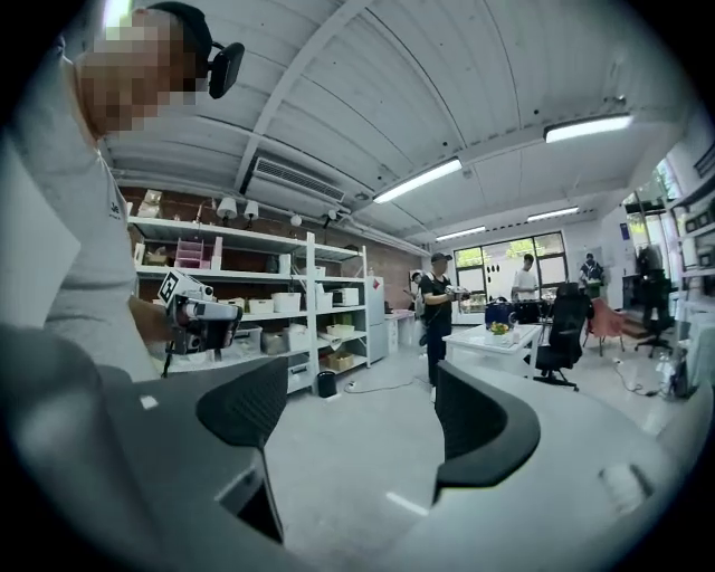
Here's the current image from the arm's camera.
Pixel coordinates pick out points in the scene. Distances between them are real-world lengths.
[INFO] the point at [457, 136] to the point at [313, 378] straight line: 342 cm
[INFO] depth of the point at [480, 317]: 482 cm
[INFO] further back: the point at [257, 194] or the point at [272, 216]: the point at [272, 216]
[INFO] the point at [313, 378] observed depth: 186 cm
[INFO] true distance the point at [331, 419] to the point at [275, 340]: 99 cm
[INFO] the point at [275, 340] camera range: 164 cm
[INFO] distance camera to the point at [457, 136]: 147 cm
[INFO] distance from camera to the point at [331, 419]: 136 cm
